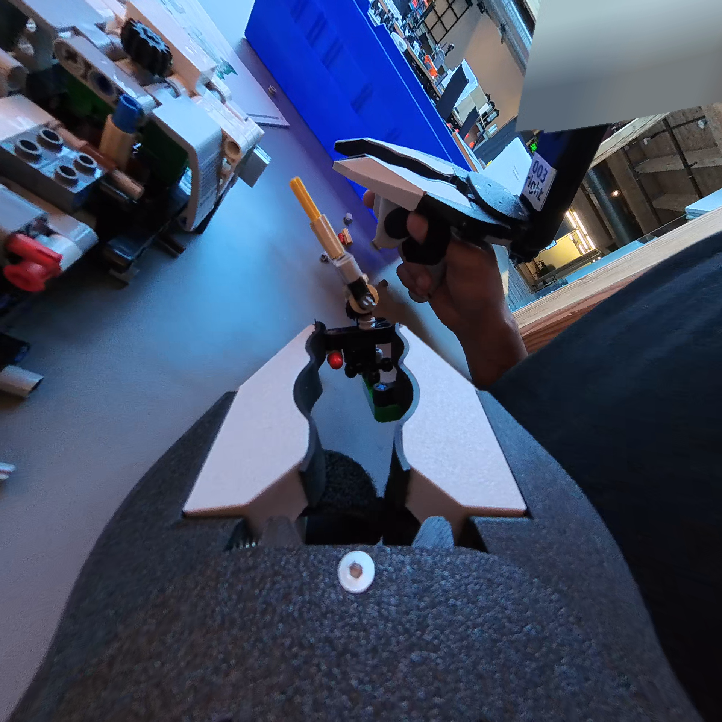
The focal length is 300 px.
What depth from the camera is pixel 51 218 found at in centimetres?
8.3

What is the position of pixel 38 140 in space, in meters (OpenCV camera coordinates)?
(-0.086, -0.059, 0.081)

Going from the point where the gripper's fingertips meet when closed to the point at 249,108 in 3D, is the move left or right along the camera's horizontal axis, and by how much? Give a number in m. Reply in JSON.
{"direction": "left", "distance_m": 0.096}

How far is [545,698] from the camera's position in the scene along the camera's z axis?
0.125 ft

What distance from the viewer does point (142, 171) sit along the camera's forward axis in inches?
4.56

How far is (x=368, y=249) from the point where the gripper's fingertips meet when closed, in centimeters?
19.8

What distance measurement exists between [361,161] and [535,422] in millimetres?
231

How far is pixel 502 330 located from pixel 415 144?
20.7 centimetres

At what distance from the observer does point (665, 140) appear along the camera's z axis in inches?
188.16

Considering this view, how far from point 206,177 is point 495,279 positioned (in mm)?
246

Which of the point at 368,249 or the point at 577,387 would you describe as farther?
the point at 368,249

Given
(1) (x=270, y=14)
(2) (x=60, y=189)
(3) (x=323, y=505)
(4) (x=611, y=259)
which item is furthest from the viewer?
(4) (x=611, y=259)

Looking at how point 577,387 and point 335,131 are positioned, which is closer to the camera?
point 577,387

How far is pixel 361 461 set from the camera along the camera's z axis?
0.185m

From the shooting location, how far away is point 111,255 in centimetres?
10.0

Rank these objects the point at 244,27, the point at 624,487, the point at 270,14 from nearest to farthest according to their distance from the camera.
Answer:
the point at 624,487 → the point at 270,14 → the point at 244,27

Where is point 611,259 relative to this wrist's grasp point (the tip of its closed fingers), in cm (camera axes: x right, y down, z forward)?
(324.3, -129.9, 377.3)

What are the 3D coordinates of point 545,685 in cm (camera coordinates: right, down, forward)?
(2.4, 4.2, 3.9)

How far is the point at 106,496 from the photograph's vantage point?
9.7 cm

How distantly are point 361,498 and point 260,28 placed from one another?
0.447m

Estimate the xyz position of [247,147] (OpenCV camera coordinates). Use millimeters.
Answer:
(-47, -89, 127)

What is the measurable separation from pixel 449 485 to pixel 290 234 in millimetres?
217

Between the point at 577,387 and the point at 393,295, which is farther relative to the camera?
the point at 393,295

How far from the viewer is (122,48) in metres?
0.095

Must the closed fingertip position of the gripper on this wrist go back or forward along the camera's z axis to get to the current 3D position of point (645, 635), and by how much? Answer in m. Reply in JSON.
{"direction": "back", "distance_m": 0.107}

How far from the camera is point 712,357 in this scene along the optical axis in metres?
0.172

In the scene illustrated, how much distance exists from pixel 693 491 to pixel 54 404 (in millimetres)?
273
